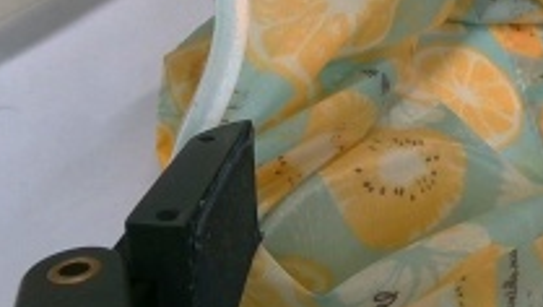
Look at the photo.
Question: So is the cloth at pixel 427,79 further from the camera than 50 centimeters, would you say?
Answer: No

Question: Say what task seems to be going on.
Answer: The gripper seems to be handling or reaching for the fruit-patterned fabric item.

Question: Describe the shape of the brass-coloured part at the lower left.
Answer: It is a small round ring with a hole in the middle.

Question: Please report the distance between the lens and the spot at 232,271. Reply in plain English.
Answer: Depth: 9 centimeters.

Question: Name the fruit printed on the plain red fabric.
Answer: The fabric isn't plain red; it's pale blue-green with orange and yellow fruit slices.

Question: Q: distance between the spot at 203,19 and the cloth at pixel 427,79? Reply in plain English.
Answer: Roughly 8 centimeters.

